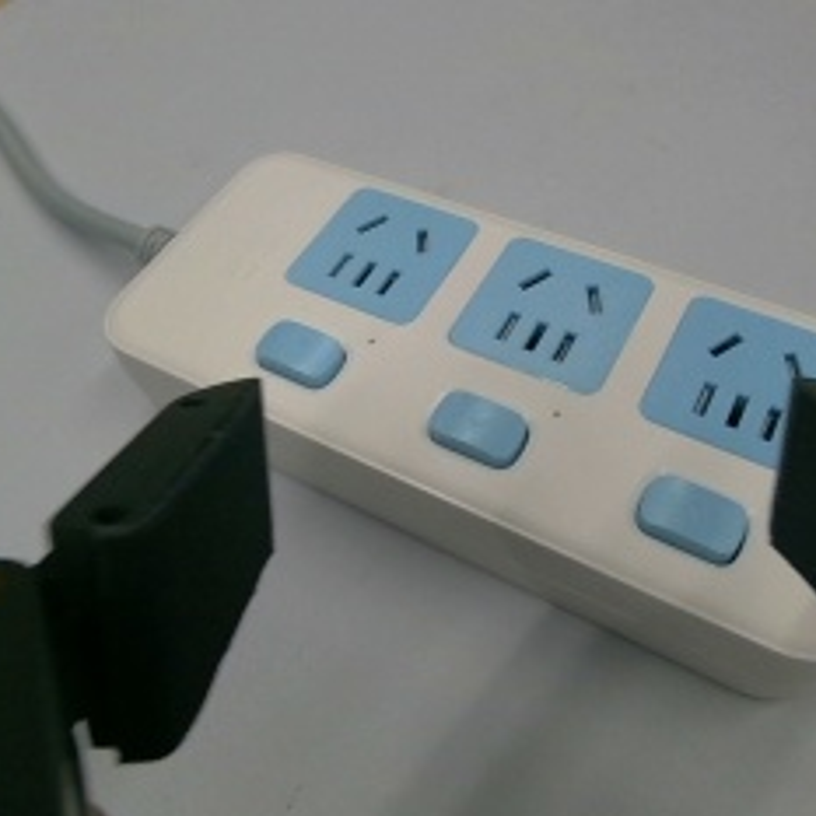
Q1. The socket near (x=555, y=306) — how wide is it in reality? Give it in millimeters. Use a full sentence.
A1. The real-world width of the socket near (x=555, y=306) is close to 33 millimeters.

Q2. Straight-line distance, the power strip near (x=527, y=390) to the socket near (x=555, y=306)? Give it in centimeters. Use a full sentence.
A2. The real-world distance between the power strip near (x=527, y=390) and the socket near (x=555, y=306) is approximately 2.2 centimeters.

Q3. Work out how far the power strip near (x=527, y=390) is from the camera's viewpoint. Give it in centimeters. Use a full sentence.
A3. The distance between the lens and the power strip near (x=527, y=390) is 15.1 centimeters.

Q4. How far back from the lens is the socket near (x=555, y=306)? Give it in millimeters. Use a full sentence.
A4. The socket near (x=555, y=306) appears at a camera distance of 161 millimeters.

